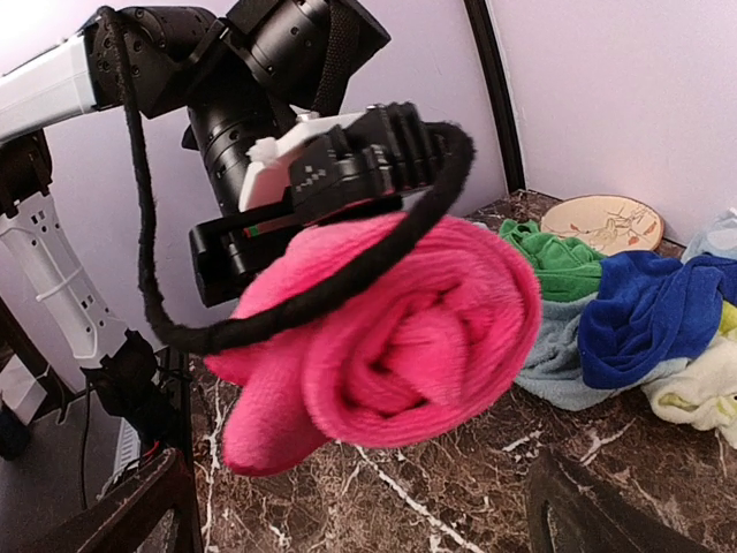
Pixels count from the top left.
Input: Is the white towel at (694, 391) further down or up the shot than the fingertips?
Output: Up.
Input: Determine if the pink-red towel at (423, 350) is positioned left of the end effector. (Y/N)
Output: N.
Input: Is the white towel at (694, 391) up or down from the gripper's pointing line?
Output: down
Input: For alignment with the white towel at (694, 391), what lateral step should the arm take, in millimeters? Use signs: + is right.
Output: 294
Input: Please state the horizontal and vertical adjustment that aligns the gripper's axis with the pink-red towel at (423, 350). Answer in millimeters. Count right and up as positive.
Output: (15, 33)
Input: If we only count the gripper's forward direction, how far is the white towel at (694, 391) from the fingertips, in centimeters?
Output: 12.0
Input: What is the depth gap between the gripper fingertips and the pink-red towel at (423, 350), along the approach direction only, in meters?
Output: 0.012
